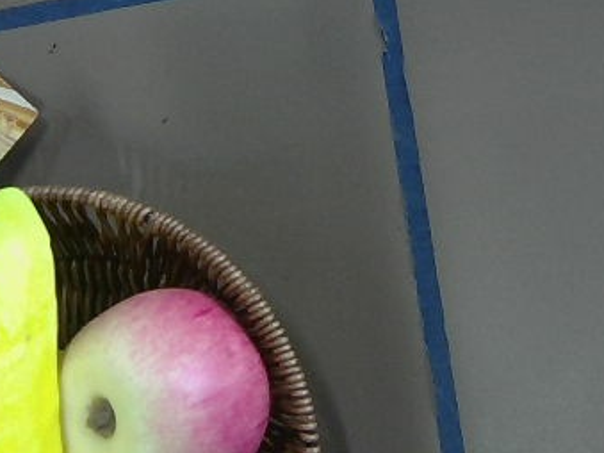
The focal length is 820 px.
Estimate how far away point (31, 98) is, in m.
0.388
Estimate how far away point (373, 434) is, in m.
0.364
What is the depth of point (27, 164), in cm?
38.8
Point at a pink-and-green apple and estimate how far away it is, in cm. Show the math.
Location: (163, 396)
Endpoints: (64, 416), (270, 386)
Apparent size = sqrt((270 - 64)^2 + (416 - 386)^2) = 208 px
Physical size ≈ 7.4 cm
Depth = focal length * physical size / apparent size = 820 * 7.4 / 208 = 29.2 cm
